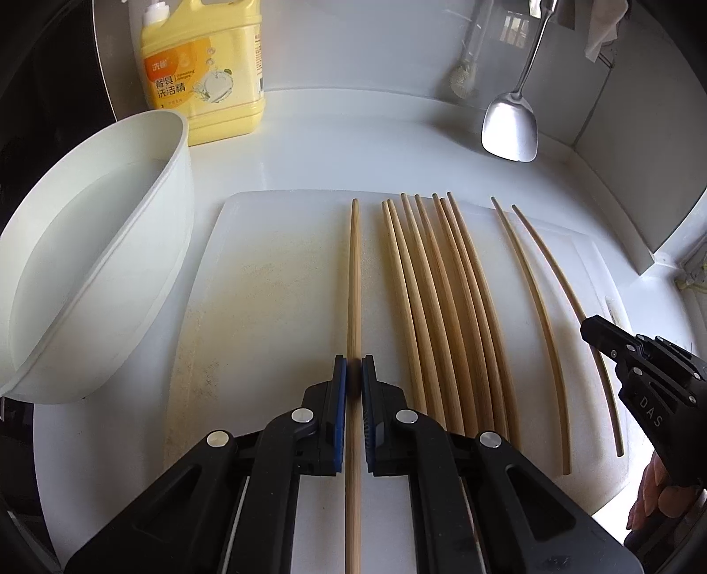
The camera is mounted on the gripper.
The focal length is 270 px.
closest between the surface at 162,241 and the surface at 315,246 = The surface at 162,241.
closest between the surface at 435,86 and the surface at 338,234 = The surface at 338,234.
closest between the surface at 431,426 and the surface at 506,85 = The surface at 431,426.
